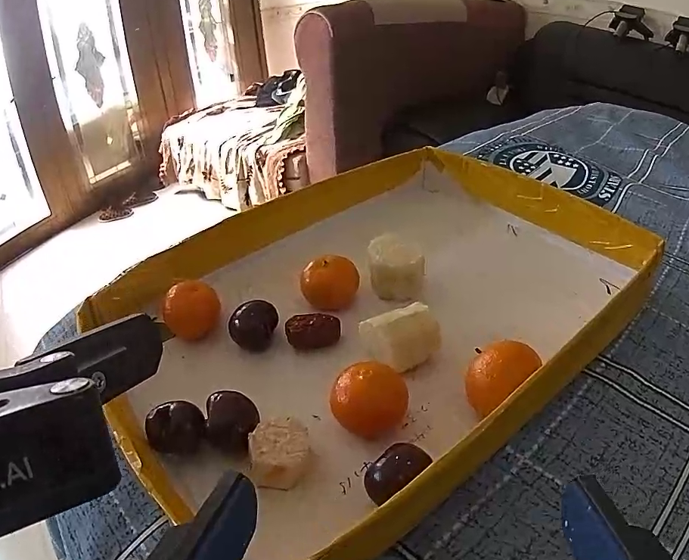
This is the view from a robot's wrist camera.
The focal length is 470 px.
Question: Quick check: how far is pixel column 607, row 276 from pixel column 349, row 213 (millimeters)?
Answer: 207 mm

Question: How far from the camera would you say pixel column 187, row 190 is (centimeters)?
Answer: 265.3 cm

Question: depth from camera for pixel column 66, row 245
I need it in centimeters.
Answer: 241.4 cm

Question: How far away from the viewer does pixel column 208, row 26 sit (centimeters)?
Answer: 283.5 cm

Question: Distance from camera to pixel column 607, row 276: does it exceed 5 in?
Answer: yes

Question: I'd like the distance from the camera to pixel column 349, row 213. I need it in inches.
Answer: 14.9 in

